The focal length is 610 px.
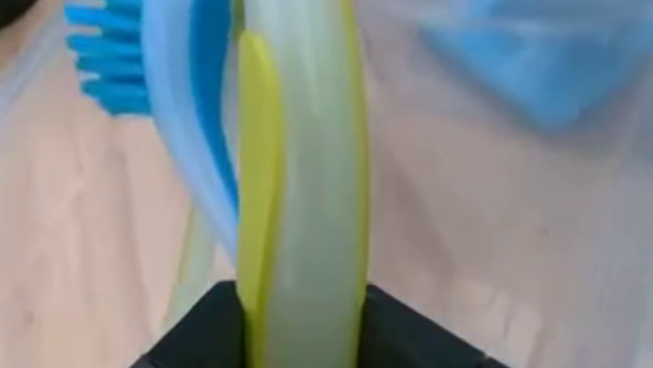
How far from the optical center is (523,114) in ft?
1.045

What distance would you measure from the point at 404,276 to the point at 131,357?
136 millimetres

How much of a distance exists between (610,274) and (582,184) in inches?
1.77

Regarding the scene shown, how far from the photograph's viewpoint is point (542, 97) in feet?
1.037

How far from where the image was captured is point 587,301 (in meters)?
0.263

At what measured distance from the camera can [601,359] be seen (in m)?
0.250

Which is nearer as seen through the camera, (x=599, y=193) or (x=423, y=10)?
(x=423, y=10)

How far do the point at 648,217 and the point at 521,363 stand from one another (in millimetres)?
85

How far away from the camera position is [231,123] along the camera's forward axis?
18.5 cm

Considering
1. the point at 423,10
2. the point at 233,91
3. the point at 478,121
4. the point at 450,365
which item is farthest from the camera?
the point at 478,121

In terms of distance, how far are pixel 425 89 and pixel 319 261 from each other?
0.264 metres

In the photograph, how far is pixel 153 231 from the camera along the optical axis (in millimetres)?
322

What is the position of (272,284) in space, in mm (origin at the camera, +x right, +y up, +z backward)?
(-8, -15, -88)

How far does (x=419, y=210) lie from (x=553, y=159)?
0.216 ft

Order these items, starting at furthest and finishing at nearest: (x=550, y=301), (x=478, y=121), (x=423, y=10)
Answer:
(x=478, y=121) > (x=550, y=301) > (x=423, y=10)

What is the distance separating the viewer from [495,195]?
0.976 feet

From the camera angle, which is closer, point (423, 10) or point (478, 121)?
point (423, 10)

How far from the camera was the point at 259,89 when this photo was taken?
3.55 inches

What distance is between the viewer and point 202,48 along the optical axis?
175 millimetres

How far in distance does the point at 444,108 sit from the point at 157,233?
0.165 m

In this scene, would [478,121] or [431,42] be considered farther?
[431,42]

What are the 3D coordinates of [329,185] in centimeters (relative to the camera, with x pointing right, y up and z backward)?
(0.0, 0.0, -8.9)

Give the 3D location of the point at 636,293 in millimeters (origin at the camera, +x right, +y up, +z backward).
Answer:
(123, -44, -261)
